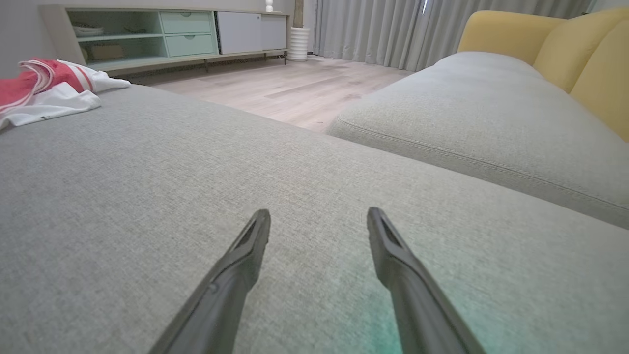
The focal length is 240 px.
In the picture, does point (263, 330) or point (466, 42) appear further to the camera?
point (466, 42)

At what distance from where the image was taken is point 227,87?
1848 mm

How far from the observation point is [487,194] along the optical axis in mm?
194

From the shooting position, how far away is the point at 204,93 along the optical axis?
1697 mm

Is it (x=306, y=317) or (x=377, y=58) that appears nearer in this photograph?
(x=306, y=317)

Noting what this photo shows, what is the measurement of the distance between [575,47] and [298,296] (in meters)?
1.704

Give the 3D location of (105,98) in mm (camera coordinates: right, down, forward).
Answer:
(-285, -134, 320)

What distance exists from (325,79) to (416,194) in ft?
7.874

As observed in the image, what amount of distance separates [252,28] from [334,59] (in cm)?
145.2

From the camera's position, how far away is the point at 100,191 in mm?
150

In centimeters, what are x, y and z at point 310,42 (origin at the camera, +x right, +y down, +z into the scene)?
(-6.6, -228.5, 355.5)

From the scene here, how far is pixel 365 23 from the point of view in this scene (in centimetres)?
312.2

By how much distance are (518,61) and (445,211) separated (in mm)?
2036

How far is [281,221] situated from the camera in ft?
0.450

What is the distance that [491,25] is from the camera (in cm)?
188.6

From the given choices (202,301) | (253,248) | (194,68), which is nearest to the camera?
(202,301)

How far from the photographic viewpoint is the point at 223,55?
2106 millimetres
